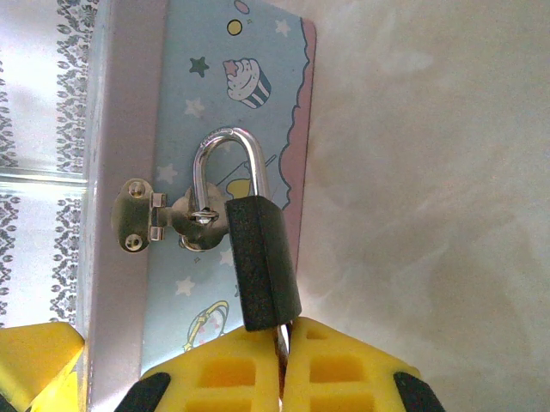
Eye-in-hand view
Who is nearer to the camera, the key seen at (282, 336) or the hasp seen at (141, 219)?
The key
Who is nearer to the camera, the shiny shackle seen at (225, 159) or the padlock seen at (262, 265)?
The padlock
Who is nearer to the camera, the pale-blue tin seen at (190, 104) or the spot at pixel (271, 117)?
The pale-blue tin seen at (190, 104)
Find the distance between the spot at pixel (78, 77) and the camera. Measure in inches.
19.4 in
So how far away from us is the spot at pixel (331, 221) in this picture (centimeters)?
12.3 cm
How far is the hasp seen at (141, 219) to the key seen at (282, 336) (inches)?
2.1 in
